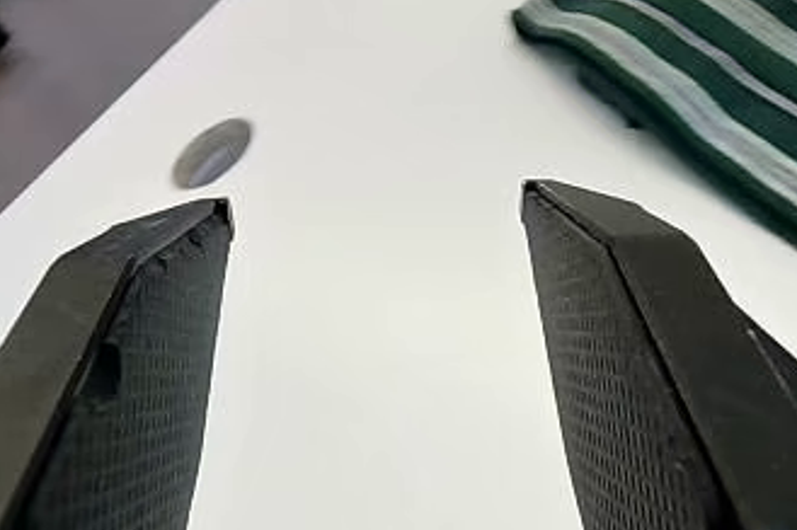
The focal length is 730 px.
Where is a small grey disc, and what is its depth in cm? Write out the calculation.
Location: (214, 153)
Endpoints: (178, 187), (246, 119)
Apparent span = √((246 - 178)² + (187 - 119)²) = 96 px
True span ≈ 5.9 cm
Distance from the camera = focal length × true span / apparent span = 730 × 5.9 / 96 = 44.9 cm
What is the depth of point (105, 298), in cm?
6.9
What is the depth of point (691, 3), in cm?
32.0
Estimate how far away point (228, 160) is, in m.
0.419
